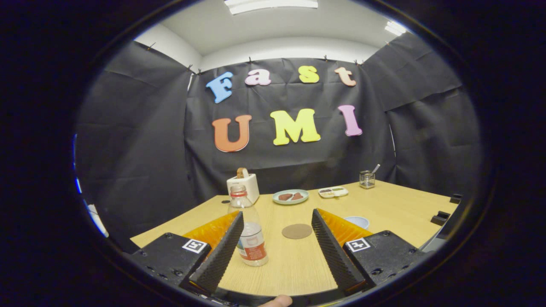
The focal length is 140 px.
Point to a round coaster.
297,231
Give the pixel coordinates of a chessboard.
This image doesn't seem to have a chessboard in it.
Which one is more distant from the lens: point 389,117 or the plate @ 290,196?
Point 389,117.
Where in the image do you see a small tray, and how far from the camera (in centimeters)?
333,192, 69.6 cm
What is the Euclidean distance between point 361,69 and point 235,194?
Approx. 177.1 cm.
